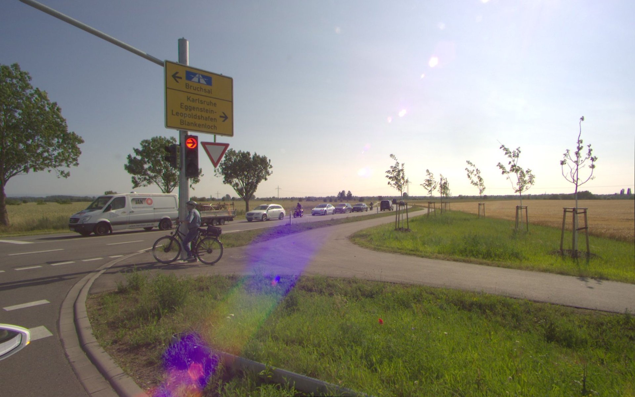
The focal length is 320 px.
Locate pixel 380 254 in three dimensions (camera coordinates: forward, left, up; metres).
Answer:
(11.68, -2.23, -1.72)

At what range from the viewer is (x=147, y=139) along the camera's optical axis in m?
37.1

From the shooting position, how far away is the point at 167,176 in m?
37.7

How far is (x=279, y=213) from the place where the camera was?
3141 cm

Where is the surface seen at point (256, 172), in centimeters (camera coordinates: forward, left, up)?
(4877, 925, 462)

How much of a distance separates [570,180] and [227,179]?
45714 mm

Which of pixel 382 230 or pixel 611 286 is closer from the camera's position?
pixel 611 286

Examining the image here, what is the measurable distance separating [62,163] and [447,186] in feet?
171

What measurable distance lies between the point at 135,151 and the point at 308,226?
24.7 metres

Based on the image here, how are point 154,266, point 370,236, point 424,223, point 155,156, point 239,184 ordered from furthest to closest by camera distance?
1. point 239,184
2. point 155,156
3. point 424,223
4. point 370,236
5. point 154,266

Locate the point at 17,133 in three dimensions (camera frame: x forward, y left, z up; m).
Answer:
(27.70, 25.62, 5.82)

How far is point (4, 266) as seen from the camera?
8.32 metres

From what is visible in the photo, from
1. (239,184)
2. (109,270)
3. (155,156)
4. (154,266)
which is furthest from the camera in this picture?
(239,184)

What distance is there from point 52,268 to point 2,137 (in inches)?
989

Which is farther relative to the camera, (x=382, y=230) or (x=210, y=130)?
(x=382, y=230)

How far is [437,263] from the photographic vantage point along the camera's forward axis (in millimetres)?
10058

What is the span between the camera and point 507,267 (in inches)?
378

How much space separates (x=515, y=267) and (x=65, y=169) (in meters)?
34.5

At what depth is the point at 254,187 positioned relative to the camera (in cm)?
5085

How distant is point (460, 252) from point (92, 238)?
16.6 m

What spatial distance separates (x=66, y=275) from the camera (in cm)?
709

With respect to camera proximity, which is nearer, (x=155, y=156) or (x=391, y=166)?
(x=391, y=166)

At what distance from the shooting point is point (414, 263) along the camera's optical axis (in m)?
9.84
